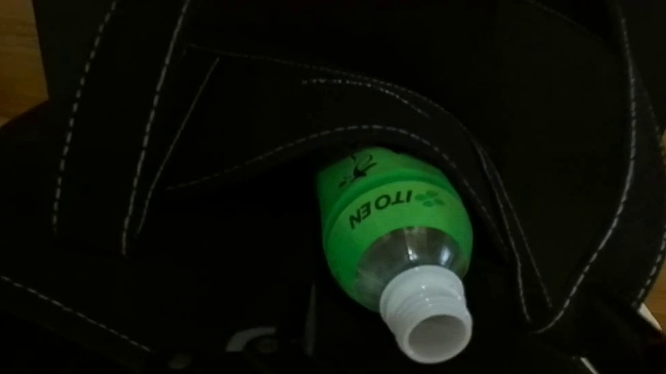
Would making a life-size cutout of the bottle @ (394,218) as large as the white cap @ (424,314) really is require scaling it down? Format: JSON Answer: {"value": "yes"}
A graduated filter darkens the photo progressively toward its top edge. Which of the bottle @ (394,218) or the white cap @ (424,314) gets darkened more? Format: JSON Answer: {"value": "the bottle"}
